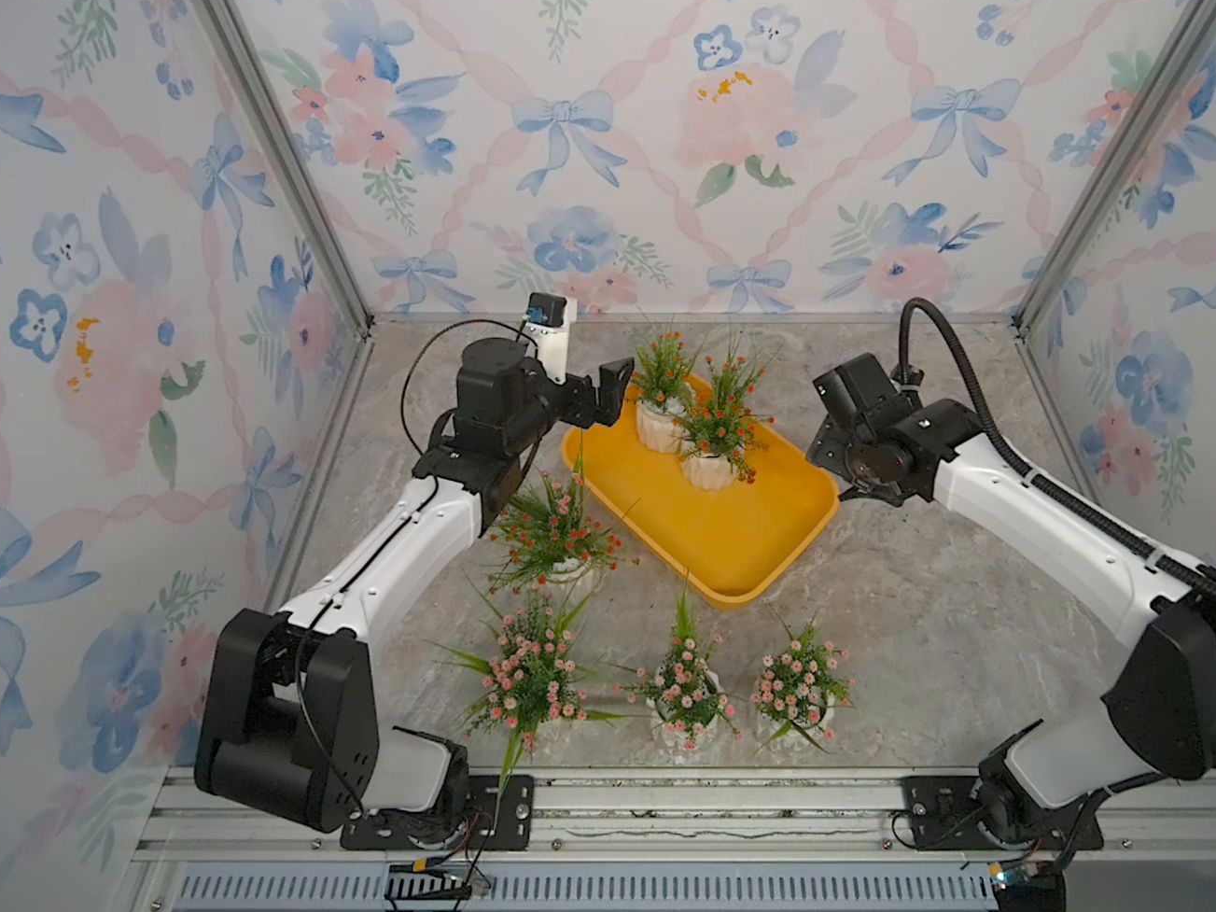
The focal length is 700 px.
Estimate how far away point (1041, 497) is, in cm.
52.1
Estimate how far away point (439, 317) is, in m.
1.241
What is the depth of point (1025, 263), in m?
1.182
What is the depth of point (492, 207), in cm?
109.9
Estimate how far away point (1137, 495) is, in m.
0.992
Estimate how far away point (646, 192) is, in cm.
107.3
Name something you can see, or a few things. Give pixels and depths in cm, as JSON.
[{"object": "pink flower pot", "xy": [794, 696], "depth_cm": 69.1}, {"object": "large pink flower pot", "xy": [533, 679], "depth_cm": 69.3}]
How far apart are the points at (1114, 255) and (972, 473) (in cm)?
70.6
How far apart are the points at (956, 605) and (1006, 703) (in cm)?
12.4
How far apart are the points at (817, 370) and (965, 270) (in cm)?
31.3
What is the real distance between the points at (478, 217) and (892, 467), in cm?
77.5
